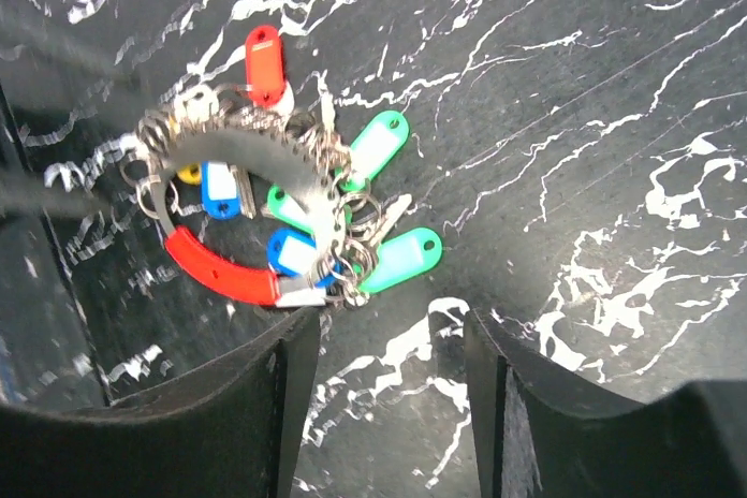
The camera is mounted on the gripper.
If a robot asked for the item further left, in the camera's view, chose wrongly, which did it take, the green key located at (410, 252) or the red segment located at (249, 284)? Format: JSON
Answer: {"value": "the green key"}
To guard the green key located at (410, 252) against a sideways collision with the red segment located at (249, 284), on which side of the green key located at (410, 252) should a bumper go, right or left? Format: JSON
Answer: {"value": "left"}
